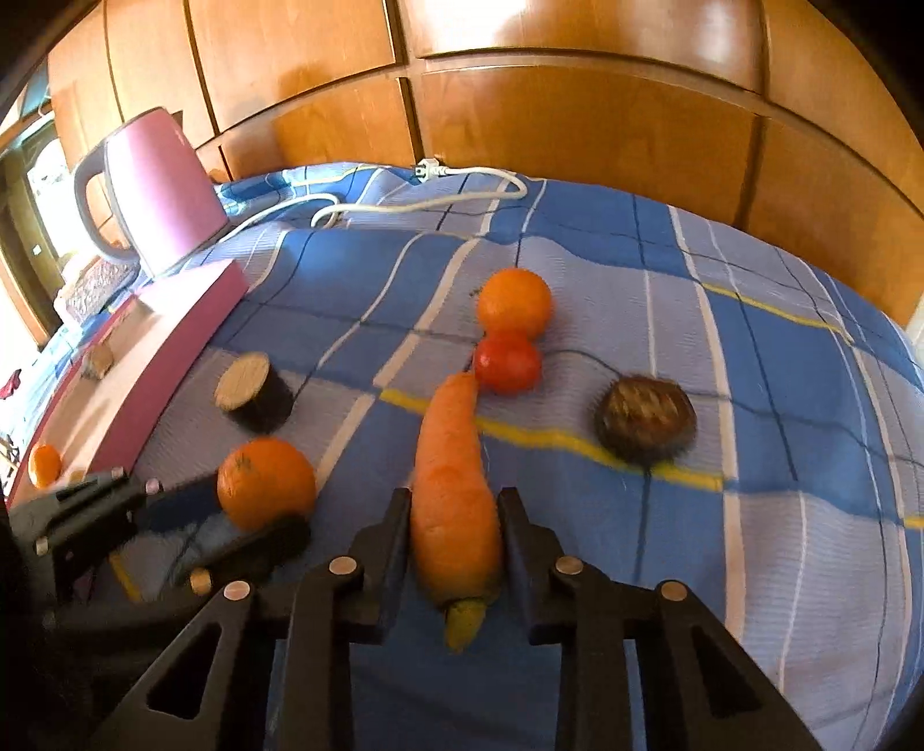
Sorting by position in the frame with the highest in the image listed first, which of the carrot or the red tomato seen at (509, 363) comes first? Answer in JSON. Answer: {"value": "the red tomato"}
Rotate the picture so its left edge becomes the top. Is the dark round fruit seen at (646, 418) now below or above the carrot? Answer in JSON. Answer: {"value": "below"}
From the viewpoint of someone standing in front of the camera but facing toward the lens, on which side, right or left, does the carrot sit relative to the dark round fruit seen at (646, 418)? Answer in JSON. Answer: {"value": "right"}
Starting a slow downward pan at the top of the picture, which would a viewer see before the other: the red tomato seen at (509, 363) or the carrot? Answer in JSON. Answer: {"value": "the red tomato"}
Suppose the picture is rotated 270 degrees counterclockwise. Is the pink-edged tray seen at (191, 341) then in the top or bottom half? Answer in JSON. Answer: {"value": "top"}
